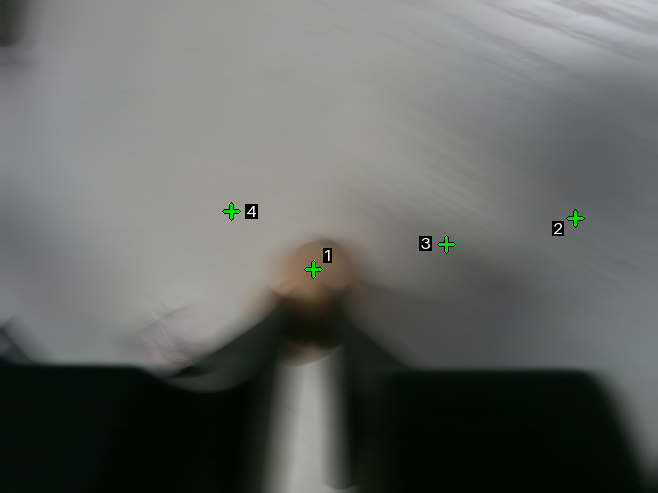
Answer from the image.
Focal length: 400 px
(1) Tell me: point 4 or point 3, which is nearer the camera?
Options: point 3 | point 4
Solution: point 3
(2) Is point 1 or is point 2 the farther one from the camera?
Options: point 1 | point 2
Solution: point 1
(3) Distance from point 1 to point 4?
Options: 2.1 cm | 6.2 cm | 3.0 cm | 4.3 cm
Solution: 6.2 cm
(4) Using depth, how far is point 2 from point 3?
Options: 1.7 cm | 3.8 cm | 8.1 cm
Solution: 3.8 cm
